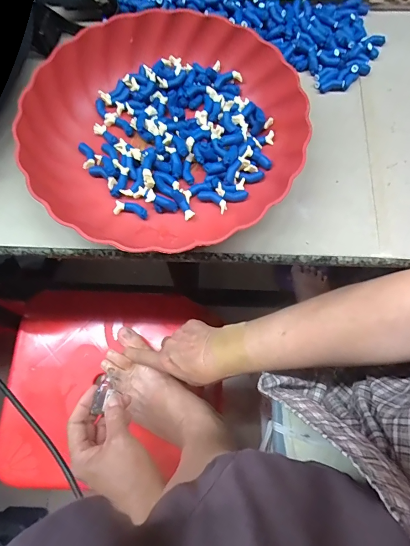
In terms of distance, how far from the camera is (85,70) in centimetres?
34.7

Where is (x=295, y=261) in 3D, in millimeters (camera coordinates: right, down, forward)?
(82, -10, 317)

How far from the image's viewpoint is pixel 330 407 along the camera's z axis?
396mm

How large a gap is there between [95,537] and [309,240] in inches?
10.42

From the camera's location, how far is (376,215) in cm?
32.3

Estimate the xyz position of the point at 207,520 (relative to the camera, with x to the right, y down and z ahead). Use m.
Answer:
(0.001, 0.111, 0.157)

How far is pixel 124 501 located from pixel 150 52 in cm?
43.1

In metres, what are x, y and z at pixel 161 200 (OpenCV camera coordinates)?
(-0.038, -0.064, 0.312)

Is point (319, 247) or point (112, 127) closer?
point (319, 247)

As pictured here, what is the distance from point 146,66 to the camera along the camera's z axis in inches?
13.99

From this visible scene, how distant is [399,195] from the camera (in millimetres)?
327

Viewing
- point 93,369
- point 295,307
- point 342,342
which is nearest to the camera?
point 342,342

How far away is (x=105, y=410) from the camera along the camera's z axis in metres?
0.372

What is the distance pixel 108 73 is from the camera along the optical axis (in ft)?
1.177

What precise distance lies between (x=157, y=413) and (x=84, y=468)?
126mm

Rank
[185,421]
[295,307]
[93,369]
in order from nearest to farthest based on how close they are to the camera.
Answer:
[295,307] → [185,421] → [93,369]

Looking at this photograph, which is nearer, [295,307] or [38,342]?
[295,307]

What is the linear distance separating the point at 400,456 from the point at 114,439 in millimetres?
252

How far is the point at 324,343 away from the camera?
1.080ft

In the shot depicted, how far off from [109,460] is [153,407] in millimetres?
123

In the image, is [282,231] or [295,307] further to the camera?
[295,307]

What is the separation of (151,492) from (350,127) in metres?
0.395

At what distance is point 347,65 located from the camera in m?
0.365
